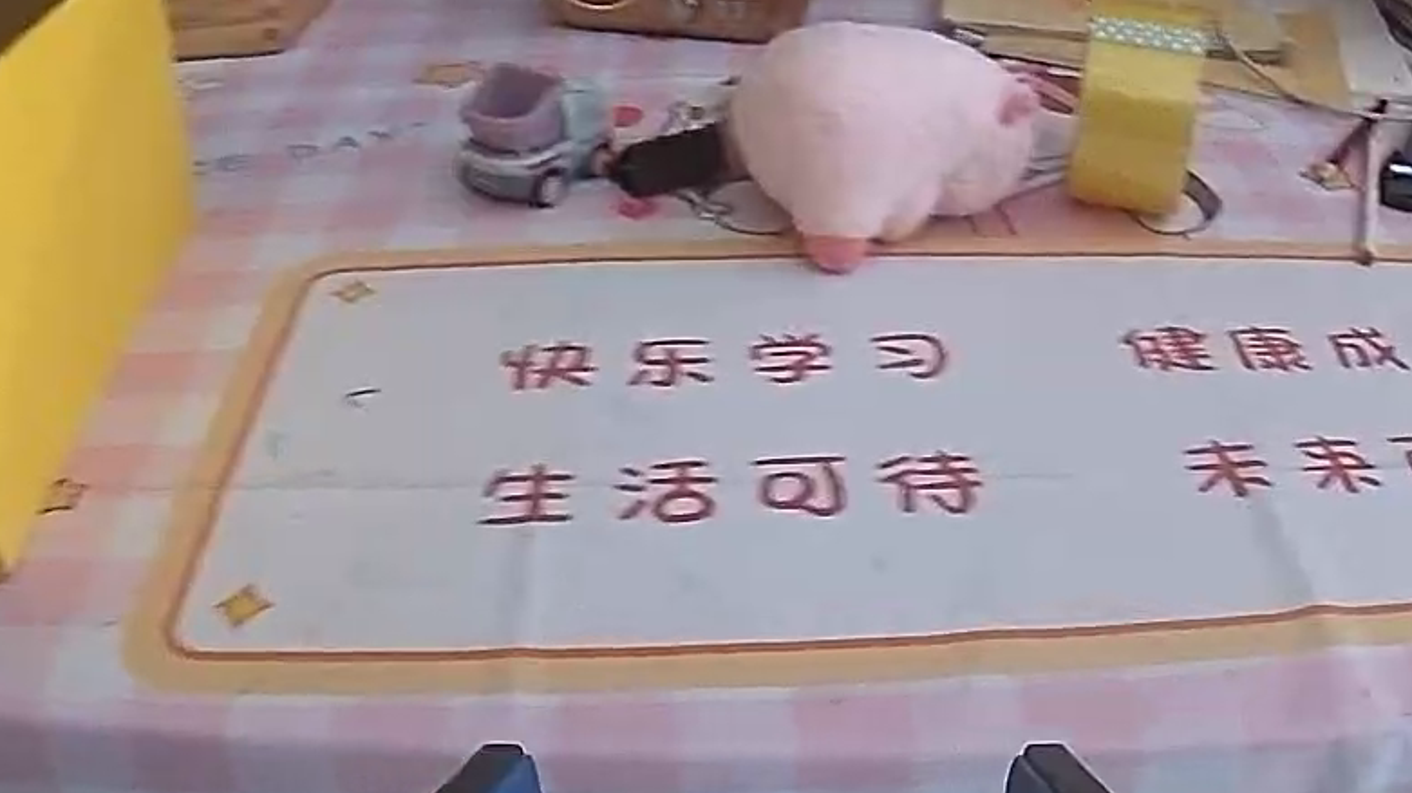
> If my eyes are on the toy car at pixel [528, 129] and I'm where the camera is, should I glance left or right to spot the pink plush toy at pixel [870, 129]?
right
> Scanning the image from left to right, is the toy car at pixel [528, 129] passed before the pink plush toy at pixel [870, 129]?
yes
